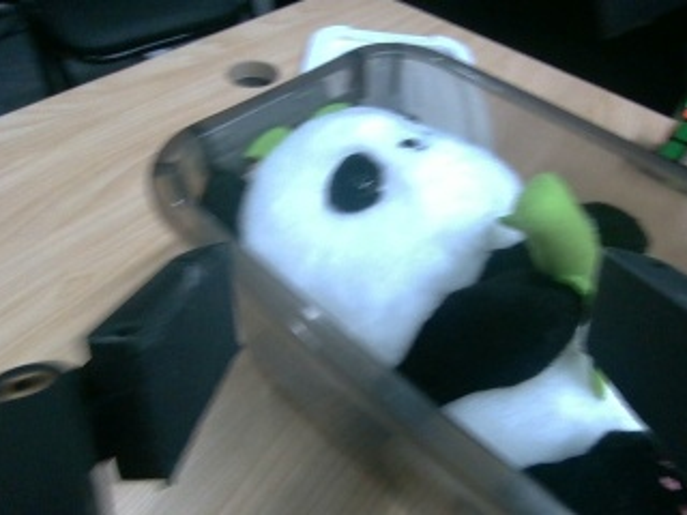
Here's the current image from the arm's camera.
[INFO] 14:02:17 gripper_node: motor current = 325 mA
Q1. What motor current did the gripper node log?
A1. 325 mA

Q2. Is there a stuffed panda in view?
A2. Yes, there is.

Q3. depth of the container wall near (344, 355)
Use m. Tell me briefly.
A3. The depth is 0.129 m.

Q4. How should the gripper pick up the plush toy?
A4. Close gently around its soft body and lift it straight up so it clears the bin's sides.

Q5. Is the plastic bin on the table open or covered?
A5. The bin is open at the top, with no lid on it.

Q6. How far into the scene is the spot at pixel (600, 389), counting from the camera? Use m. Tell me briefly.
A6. 0.145 m from the camera.

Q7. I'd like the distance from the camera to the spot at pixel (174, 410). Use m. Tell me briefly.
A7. The depth is 0.073 m.

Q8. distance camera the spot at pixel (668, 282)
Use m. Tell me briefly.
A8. The camera is 0.076 m from the spot at pixel (668, 282).

